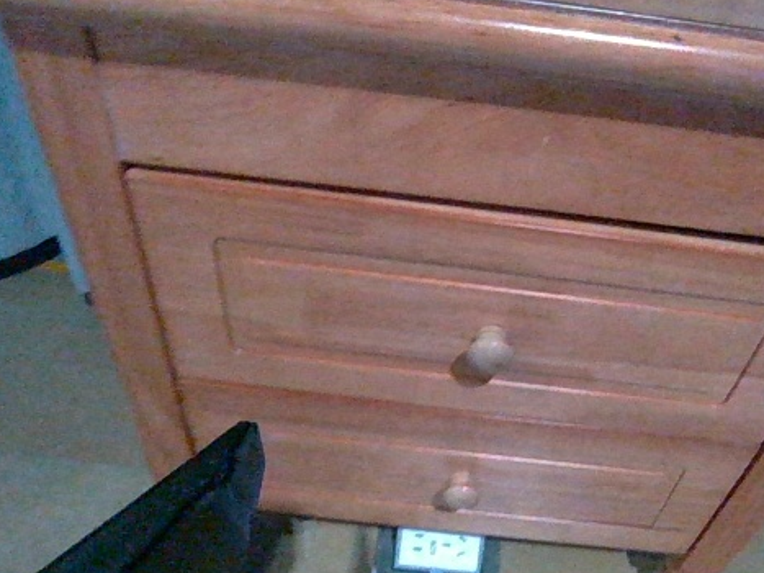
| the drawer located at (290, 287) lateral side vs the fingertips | left |
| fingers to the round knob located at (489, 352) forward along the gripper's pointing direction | 20.8 centimetres |
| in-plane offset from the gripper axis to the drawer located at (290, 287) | left by 9.9 centimetres, then down by 9.1 centimetres |
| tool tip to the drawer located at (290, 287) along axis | 22.8 centimetres |
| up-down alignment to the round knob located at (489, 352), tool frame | down by 11.9 centimetres |
